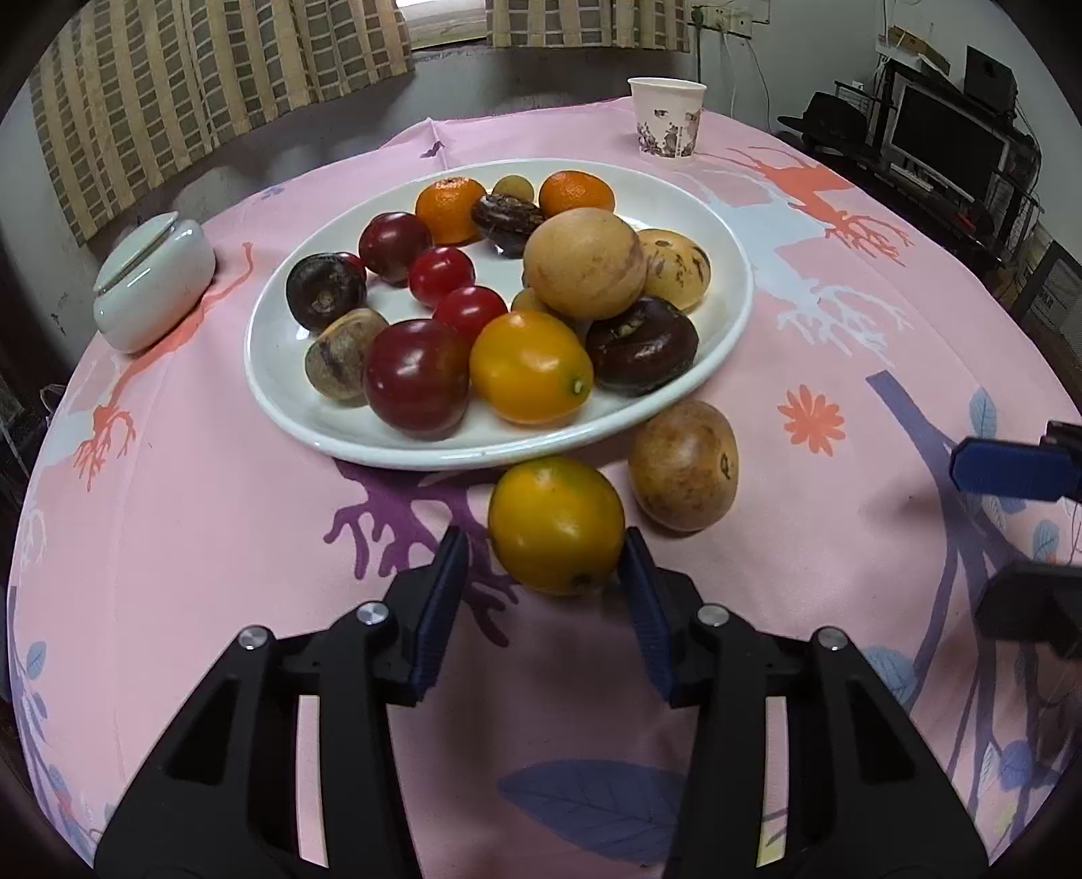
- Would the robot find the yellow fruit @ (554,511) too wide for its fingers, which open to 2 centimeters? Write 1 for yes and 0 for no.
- 1
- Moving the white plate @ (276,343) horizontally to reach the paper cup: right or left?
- Right.
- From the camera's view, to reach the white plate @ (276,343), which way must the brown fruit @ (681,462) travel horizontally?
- Left.
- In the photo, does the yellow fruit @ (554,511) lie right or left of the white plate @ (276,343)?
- Right.
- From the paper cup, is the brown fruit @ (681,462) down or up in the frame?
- Down.
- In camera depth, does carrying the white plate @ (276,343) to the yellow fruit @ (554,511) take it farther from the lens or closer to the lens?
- Closer.
